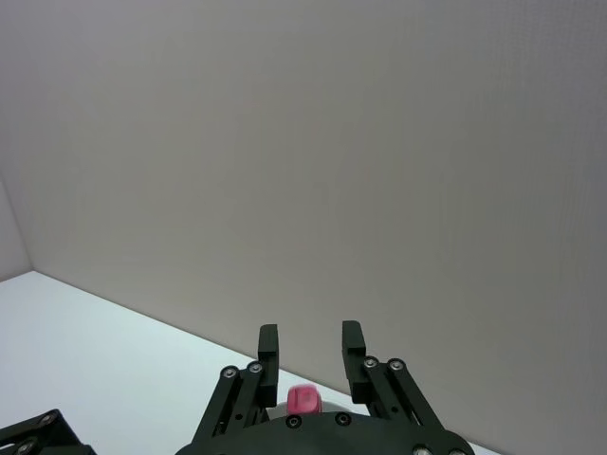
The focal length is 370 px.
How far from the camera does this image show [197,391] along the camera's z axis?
1.338ft

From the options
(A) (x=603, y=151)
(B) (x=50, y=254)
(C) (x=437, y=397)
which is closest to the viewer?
(A) (x=603, y=151)

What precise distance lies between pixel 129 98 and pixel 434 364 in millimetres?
416

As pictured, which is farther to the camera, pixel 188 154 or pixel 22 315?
pixel 22 315

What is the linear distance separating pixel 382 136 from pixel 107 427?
387 mm

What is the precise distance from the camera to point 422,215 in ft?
0.936

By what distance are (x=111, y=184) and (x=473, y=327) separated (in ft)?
1.507

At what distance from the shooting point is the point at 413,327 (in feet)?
1.075

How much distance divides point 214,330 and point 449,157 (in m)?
0.368

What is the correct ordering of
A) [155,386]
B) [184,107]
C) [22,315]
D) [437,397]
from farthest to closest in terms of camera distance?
[22,315]
[155,386]
[184,107]
[437,397]

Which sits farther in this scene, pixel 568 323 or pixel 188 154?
pixel 188 154

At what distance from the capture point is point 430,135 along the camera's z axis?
0.855 feet

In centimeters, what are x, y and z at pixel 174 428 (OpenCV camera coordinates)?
(-12.5, 20.1, 36.9)

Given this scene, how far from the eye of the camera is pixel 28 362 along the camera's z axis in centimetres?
46.8

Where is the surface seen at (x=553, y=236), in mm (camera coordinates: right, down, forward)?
(165, 6, 242)

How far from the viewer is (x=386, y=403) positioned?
0.116 metres

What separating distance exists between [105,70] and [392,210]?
354 millimetres

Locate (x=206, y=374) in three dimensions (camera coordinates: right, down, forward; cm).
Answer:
(-10.9, 16.9, 42.7)

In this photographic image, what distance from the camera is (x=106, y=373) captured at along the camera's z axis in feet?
1.450

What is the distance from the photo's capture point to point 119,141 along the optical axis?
0.451 metres

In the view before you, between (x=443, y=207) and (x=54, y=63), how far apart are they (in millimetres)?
492

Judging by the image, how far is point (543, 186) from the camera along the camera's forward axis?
0.768 feet

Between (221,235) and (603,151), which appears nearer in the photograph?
(603,151)
